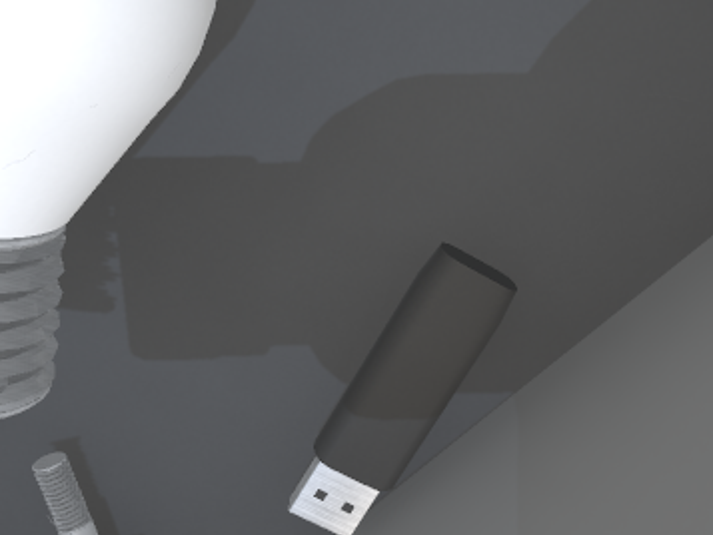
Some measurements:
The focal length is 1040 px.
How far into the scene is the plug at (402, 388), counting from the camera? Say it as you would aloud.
seventeen centimetres

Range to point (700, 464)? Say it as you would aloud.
twelve centimetres

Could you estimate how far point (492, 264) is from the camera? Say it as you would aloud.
seventeen centimetres

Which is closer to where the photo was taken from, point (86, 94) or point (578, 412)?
point (86, 94)

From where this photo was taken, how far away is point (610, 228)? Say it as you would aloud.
seventeen centimetres

